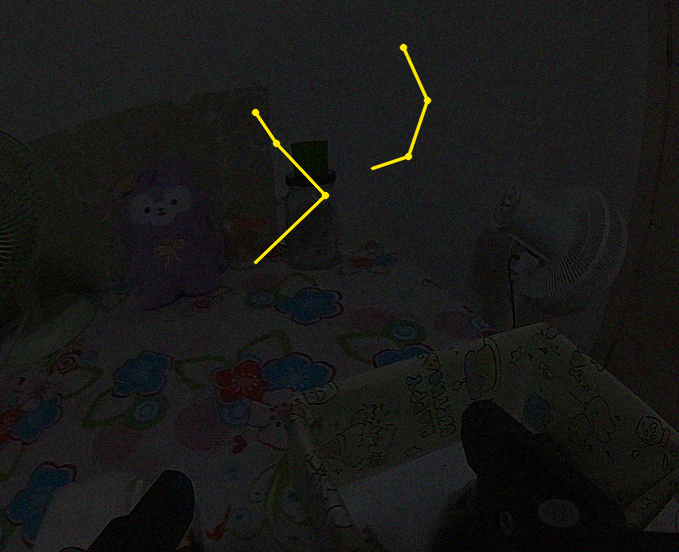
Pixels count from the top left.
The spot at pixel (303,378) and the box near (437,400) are one hundred sixty-four millimetres apart.
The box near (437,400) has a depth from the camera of two hundred forty-three millimetres.
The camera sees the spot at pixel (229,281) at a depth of five hundred eighty-one millimetres.
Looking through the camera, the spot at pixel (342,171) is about seven hundred twelve millimetres away.
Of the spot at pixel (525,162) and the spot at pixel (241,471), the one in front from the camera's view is the spot at pixel (241,471).
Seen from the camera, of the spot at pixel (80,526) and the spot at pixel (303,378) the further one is the spot at pixel (303,378).
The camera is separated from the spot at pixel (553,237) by seven hundred millimetres.
